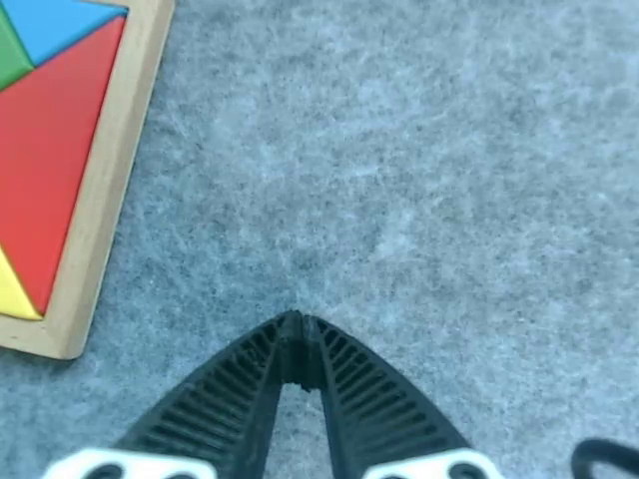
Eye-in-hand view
Where along the depth axis is the spot at pixel x=364, y=218, counting from the camera?
[a] 225 mm [b] 137 mm
[b]
How much farther than the spot at pixel x=162, y=449 is the tray at x=109, y=199 from the camera?
[a] 58 mm [b] 94 mm [c] 36 mm
[a]
What is the depth value of the spot at pixel x=395, y=167?
[a] 139 mm [b] 298 mm
[a]
Does the spot at pixel x=429, y=124 lie beyond 60 mm of the camera?
[a] No [b] Yes
[b]
Which is farther out, the spot at pixel x=242, y=431 or the spot at pixel x=220, y=85?
[a] the spot at pixel x=220, y=85 [b] the spot at pixel x=242, y=431
[a]
Compute the norm of the vector from the tray at x=109, y=199 to the spot at pixel x=395, y=167.
[a] 147 mm [b] 88 mm
[b]
i need the depth for the spot at pixel x=3, y=247
[a] 60 mm [b] 132 mm
[b]
